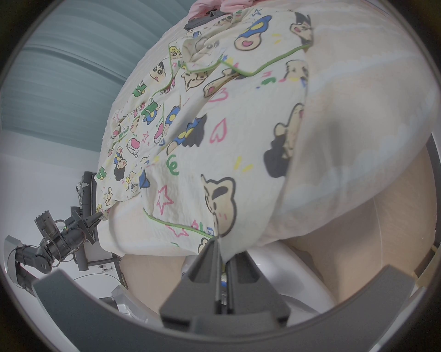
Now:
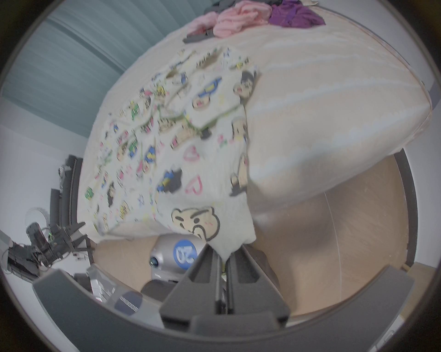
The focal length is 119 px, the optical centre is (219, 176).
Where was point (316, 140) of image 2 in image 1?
out of view
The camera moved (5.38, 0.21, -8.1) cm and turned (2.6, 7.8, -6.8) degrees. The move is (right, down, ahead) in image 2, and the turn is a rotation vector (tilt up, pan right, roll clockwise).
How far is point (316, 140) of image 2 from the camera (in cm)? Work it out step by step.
In image 1: out of view, so can't triangulate
Estimated depth ≈ 11.0 cm
